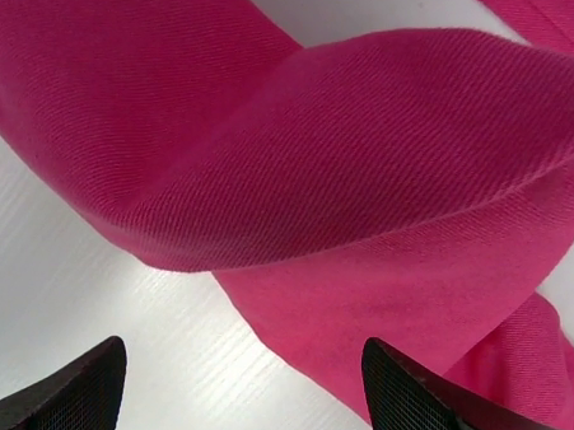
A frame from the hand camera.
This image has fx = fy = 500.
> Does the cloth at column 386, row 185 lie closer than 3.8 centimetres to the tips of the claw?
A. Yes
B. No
B. No
